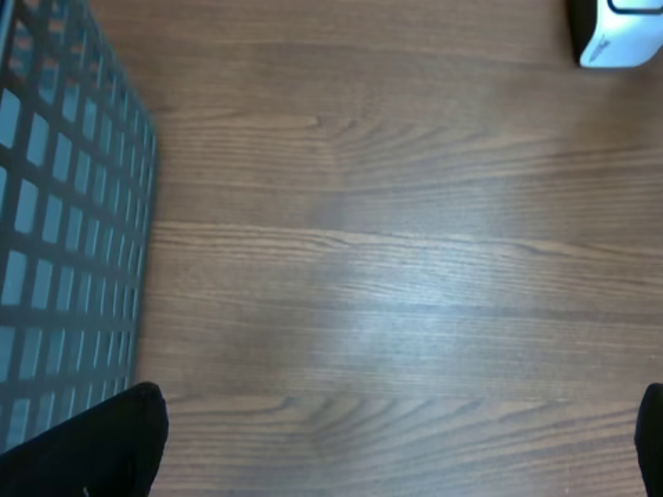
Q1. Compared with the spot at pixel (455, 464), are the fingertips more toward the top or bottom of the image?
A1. top

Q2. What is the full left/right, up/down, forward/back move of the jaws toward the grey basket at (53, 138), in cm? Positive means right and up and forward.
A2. -18.9, +1.9, +17.6

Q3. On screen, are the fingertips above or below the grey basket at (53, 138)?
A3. below

